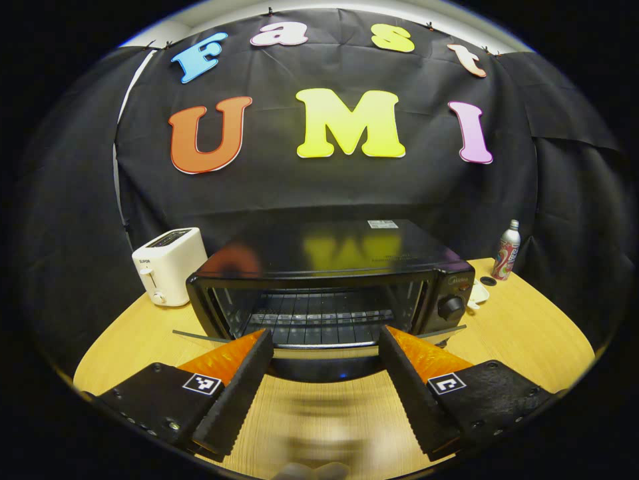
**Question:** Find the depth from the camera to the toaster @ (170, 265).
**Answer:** 35.5 centimeters

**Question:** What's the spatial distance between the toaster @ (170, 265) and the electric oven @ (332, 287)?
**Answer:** 36.1 centimeters

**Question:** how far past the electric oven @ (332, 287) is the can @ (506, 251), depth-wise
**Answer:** 18.4 centimeters

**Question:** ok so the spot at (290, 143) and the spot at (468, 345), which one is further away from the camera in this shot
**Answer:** the spot at (290, 143)

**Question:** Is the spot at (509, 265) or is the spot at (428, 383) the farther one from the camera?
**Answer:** the spot at (509, 265)

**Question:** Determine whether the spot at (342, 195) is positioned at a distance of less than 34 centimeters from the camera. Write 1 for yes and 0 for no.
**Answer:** 0

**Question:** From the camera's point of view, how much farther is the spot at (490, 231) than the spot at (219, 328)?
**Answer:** 39.6 centimeters

